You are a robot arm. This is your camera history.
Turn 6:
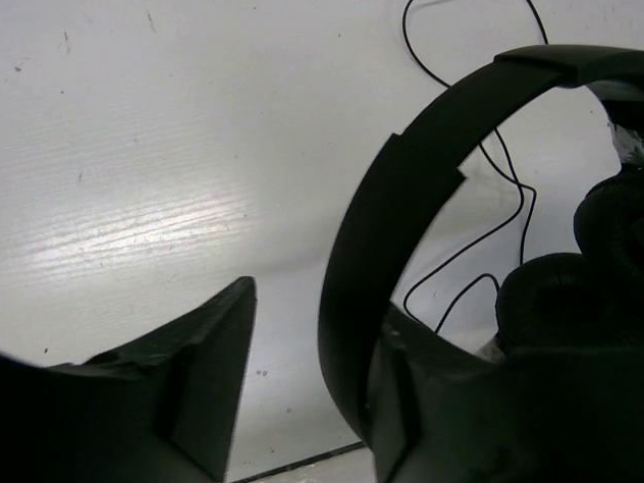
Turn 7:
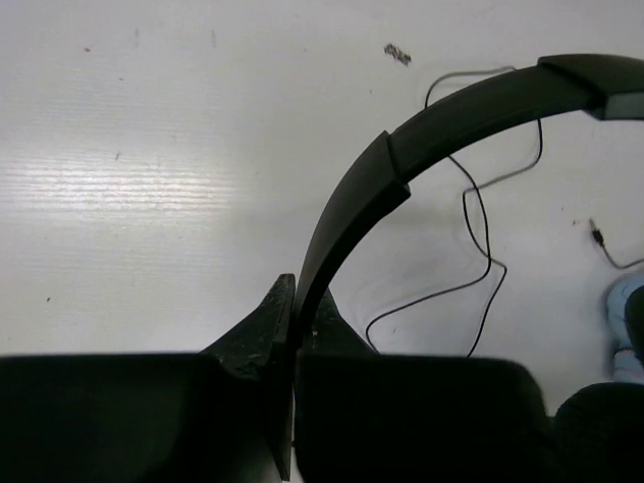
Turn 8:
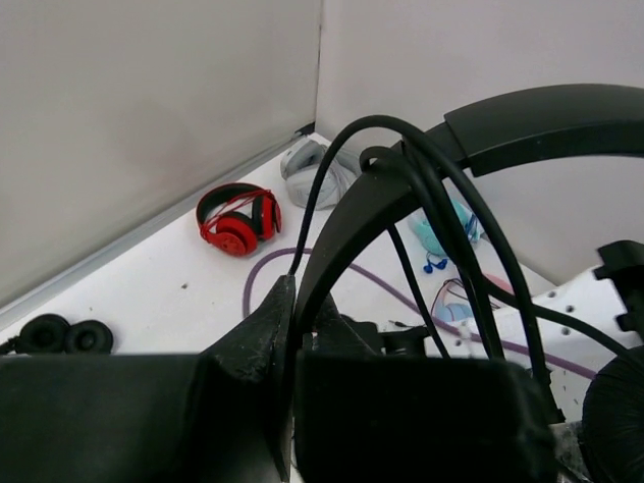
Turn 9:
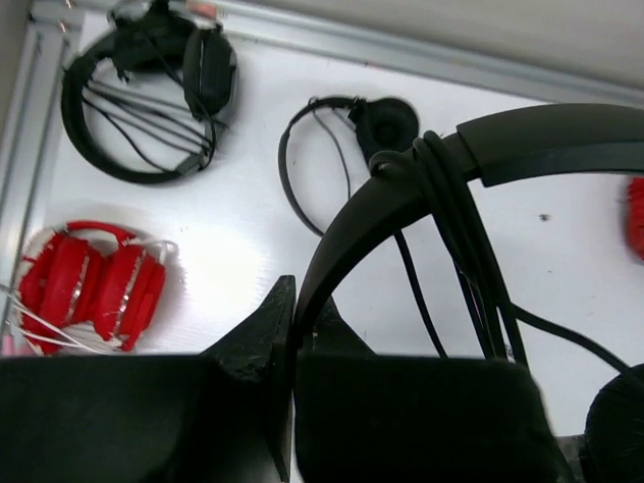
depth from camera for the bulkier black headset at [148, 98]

About 43.8 centimetres.

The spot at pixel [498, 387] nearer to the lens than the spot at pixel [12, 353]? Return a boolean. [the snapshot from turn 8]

True

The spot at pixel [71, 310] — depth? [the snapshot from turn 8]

About 69.7 centimetres.

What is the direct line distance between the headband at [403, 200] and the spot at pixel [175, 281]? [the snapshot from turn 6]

About 26.3 centimetres.

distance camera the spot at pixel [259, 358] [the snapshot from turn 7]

About 7.8 centimetres.

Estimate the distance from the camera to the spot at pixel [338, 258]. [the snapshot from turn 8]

About 8.8 centimetres.

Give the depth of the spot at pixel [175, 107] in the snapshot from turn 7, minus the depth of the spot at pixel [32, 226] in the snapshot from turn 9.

-9.2 centimetres.

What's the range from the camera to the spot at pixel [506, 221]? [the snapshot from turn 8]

About 83.4 centimetres.

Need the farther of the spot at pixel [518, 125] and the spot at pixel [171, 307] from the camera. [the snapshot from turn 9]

The spot at pixel [171, 307].

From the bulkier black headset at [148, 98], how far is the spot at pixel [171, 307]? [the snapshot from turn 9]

About 23.2 centimetres.

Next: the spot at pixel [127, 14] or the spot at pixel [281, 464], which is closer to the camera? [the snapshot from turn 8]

The spot at pixel [281, 464].

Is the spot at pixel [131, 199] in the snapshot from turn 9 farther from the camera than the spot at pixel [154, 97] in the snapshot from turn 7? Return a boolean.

True

